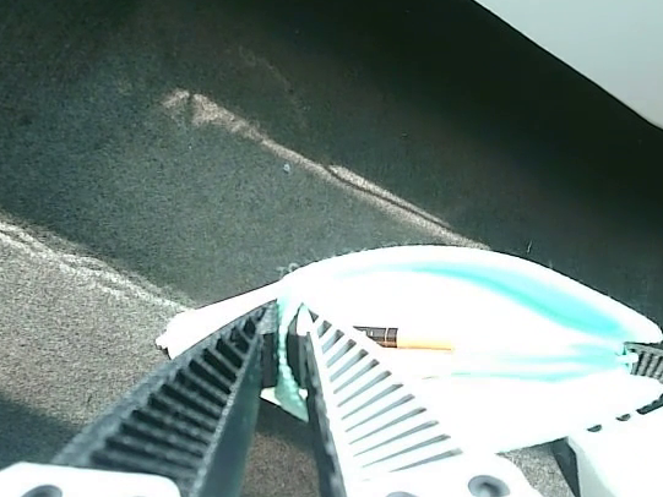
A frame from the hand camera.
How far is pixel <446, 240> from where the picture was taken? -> ~356 millimetres
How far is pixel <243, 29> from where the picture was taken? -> ~328 millimetres
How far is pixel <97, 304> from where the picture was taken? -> ~287 millimetres
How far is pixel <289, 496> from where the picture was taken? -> ~306 millimetres
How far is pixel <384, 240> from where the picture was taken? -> ~342 millimetres
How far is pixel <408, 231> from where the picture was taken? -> ~348 millimetres
